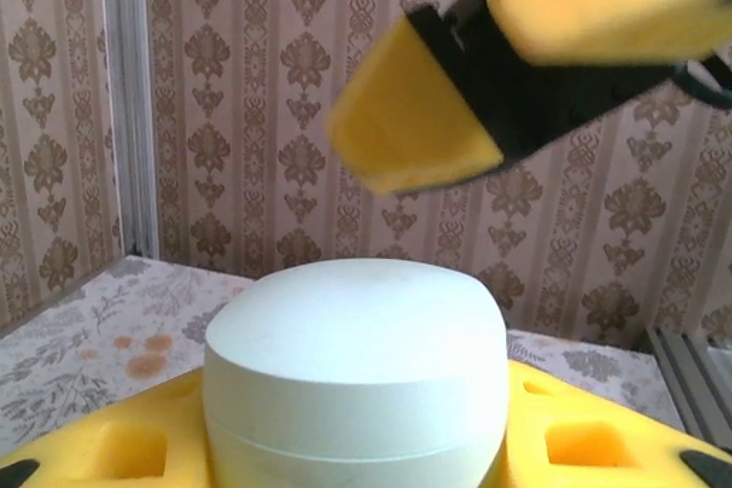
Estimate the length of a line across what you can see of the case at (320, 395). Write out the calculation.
Physical size ≈ 3.5 cm
Opposite edges: (202, 395), (508, 395)
Size in pixels = 508 - 202 = 306 px
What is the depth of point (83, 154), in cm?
73.7
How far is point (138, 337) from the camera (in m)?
0.617
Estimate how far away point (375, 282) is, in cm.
8.1
